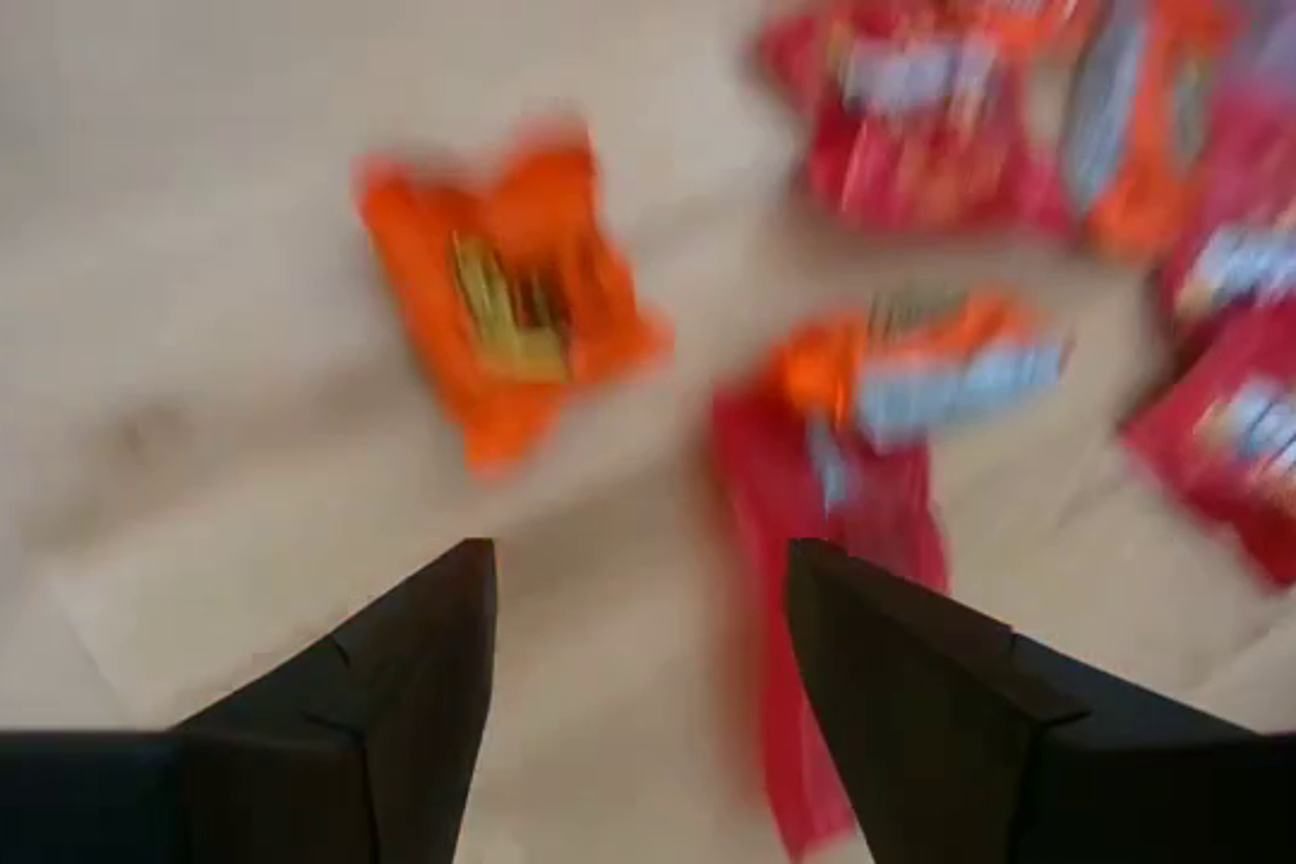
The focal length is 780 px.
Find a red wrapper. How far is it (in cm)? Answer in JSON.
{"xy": [1227, 440], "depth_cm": 21.0}
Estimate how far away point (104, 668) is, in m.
0.16
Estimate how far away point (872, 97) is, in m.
0.18
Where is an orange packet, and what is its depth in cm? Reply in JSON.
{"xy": [529, 327], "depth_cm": 15.1}
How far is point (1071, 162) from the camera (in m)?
0.20
